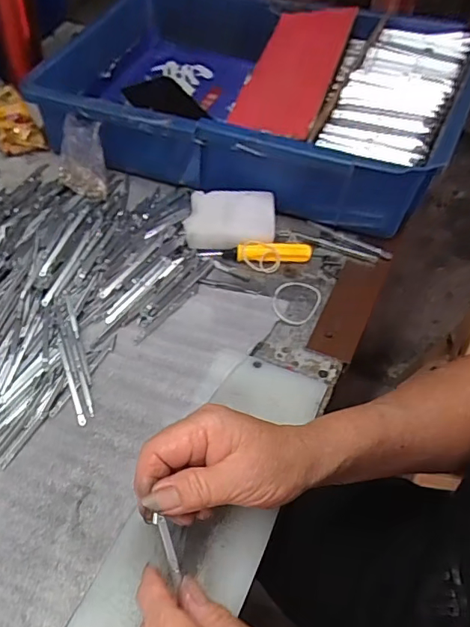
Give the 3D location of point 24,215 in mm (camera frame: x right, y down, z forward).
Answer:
(-212, -91, 494)

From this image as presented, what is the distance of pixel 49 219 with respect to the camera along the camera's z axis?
48.4 centimetres

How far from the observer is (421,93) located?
22.14 inches

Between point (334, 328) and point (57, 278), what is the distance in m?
0.247

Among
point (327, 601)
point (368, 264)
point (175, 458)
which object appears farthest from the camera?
point (368, 264)

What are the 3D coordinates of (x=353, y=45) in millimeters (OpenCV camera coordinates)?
(116, -271, 660)

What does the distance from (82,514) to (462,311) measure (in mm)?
1190

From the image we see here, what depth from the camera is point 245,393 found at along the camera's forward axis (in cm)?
39.1

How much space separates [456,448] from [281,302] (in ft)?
0.647

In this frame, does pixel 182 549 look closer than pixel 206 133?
Yes

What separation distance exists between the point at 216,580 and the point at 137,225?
34.7 cm

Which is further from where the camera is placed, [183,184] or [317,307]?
[183,184]

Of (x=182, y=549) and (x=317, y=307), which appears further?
(x=317, y=307)

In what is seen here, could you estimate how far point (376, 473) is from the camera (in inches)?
12.53

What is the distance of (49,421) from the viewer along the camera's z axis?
0.359m

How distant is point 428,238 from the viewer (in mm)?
1484

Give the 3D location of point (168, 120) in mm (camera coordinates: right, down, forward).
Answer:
(-70, -168, 516)

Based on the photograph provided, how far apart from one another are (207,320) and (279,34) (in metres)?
0.342

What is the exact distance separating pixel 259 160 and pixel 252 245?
79 millimetres

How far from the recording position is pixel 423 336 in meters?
1.274

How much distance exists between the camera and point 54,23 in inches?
31.16

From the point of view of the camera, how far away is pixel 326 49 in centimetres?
65.3

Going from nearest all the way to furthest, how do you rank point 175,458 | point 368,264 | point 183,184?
point 175,458
point 368,264
point 183,184
